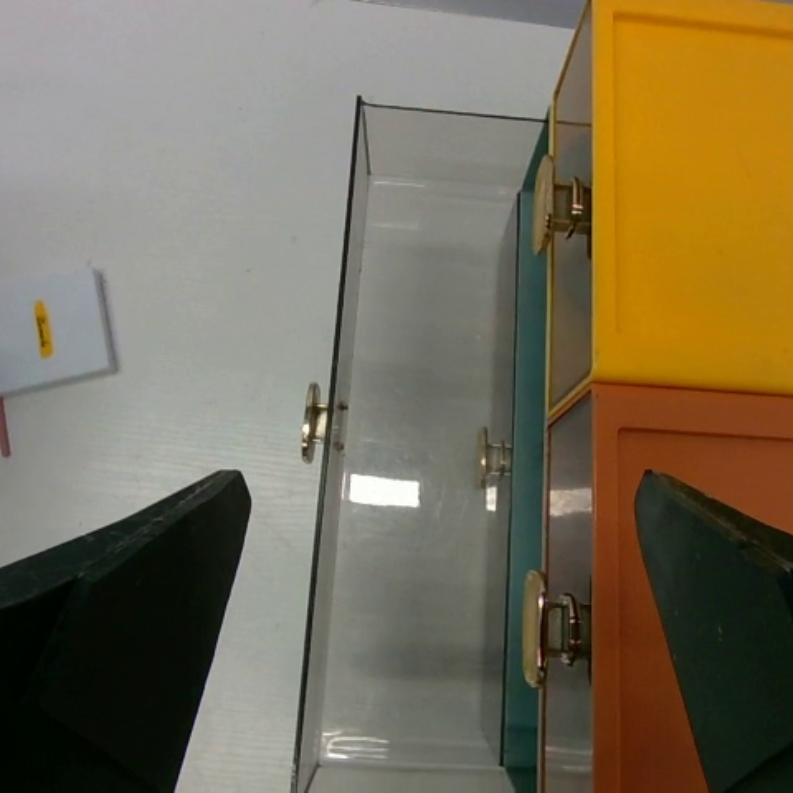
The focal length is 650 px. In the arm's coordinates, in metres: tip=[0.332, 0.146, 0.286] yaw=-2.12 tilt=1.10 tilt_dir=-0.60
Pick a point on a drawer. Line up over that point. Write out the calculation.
Drawer: pixel (767, 240)
Going straight down, the gripper lands at: (407, 532)
Gap right in the image ≈ 0.124 m
Gap up in the image ≈ 0.094 m
Image right, in the arm's axes = (cos(yaw), sin(yaw)) = (cos(-2.12), sin(-2.12)) = (-0.522, -0.853)
Image up, in the arm's axes = (-sin(yaw), cos(yaw)) = (0.853, -0.522)
Move = gap right × image right + gap up × image up = 0.124 × (-0.522, -0.853) + 0.094 × (0.853, -0.522) = (0.015, -0.155) m
Target = tip + move = (0.332, 0.146) + (0.015, -0.155) = (0.347, -0.009) m
Distance to move = √(0.015² + (-0.155)²) = 0.156 m
Lined up to begin with (within 0.02 m)? 0.156 ≥ 0.02, so no
